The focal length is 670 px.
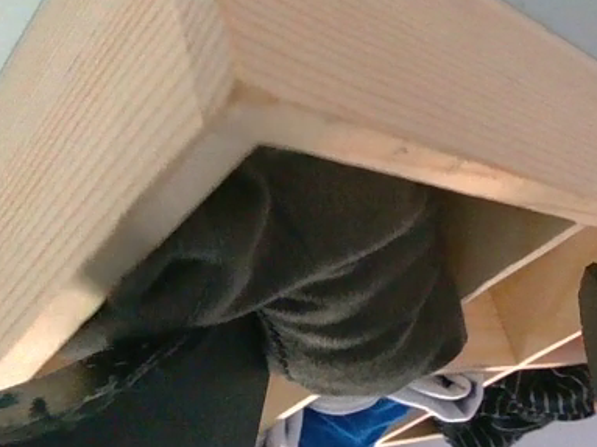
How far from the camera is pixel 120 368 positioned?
0.092 m

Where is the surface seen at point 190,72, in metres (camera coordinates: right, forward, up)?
(-0.011, 0.072, 0.016)

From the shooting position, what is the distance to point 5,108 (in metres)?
0.126

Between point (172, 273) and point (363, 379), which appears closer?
point (172, 273)

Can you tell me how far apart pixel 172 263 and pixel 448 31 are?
0.057 m

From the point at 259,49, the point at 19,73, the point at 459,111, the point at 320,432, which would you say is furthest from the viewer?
the point at 320,432

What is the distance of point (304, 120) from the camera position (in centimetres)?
6.9

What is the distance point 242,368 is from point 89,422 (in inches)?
2.06

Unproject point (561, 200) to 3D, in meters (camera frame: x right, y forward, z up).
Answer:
(0.041, 0.099, 0.004)

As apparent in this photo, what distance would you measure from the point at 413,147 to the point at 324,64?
0.045 ft

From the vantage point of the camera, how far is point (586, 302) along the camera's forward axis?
132mm

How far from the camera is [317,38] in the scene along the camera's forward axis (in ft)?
0.256

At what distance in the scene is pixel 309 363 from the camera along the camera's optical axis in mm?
131

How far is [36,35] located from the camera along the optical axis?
0.389 feet

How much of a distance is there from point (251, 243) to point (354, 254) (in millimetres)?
20

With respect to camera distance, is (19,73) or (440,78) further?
(19,73)

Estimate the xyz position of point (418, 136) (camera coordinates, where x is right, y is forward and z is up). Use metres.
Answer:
(0.014, 0.078, 0.010)

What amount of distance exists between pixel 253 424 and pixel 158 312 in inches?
1.65

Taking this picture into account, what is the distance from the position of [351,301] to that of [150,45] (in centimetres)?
5.7

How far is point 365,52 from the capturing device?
84 millimetres

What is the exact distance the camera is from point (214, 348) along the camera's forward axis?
0.108m

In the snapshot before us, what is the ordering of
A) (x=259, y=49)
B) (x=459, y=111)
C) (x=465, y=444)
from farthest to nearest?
1. (x=465, y=444)
2. (x=459, y=111)
3. (x=259, y=49)

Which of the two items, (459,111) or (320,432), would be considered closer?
(459,111)
